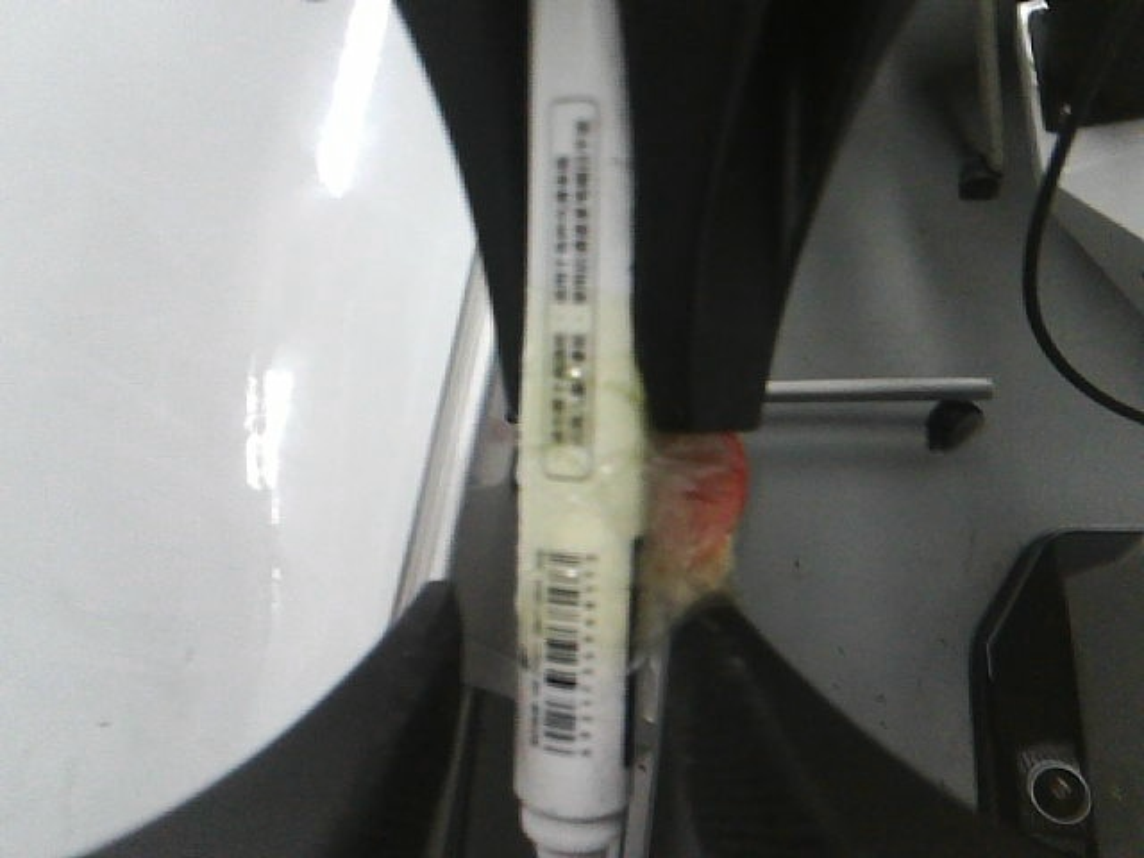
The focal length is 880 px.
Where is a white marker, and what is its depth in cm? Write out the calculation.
Position in the image: (581, 401)
Opposite edges: (521, 428), (643, 429)
Apparent size = sqrt((643 - 521)^2 + (429 - 428)^2) = 122 px
Real size ≈ 1.5 cm
Depth = focal length * real size / apparent size = 880 * 1.5 / 122 = 10.8 cm
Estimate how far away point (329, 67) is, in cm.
39.9
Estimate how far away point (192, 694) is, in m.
0.304
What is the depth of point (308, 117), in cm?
38.6
